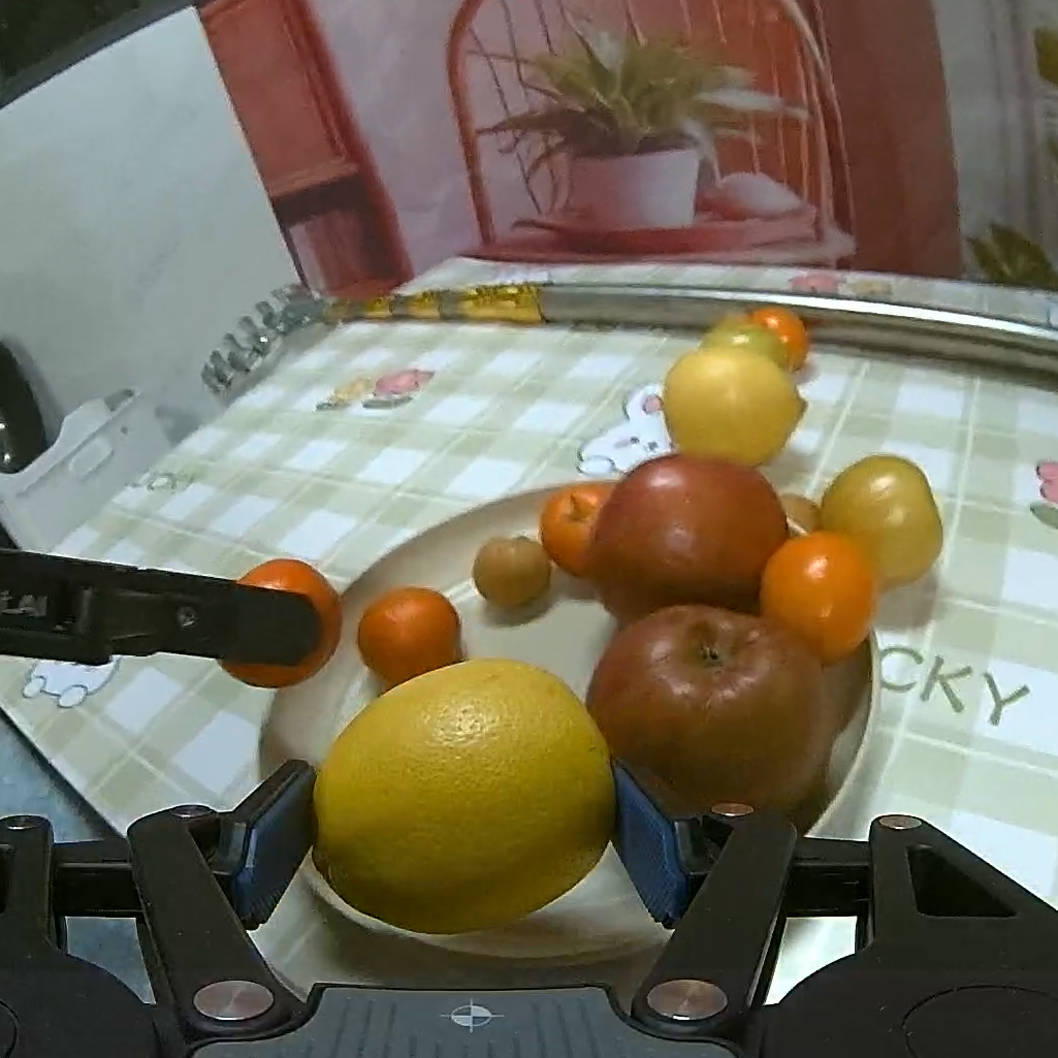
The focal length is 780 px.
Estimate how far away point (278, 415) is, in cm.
54.1
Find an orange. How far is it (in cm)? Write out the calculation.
Pixel: (408, 634)
Opposite edges: (360, 651), (457, 613)
Apparent span = sqrt((457 - 360)^2 + (651 - 613)^2) = 104 px
Physical span: about 3.7 cm
Distance = focal length * physical span / apparent span = 780 * 3.7 / 104 = 27.8 cm
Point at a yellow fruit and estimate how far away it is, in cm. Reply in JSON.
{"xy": [466, 797], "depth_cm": 11.6}
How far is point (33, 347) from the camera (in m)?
1.417
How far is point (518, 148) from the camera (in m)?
0.756
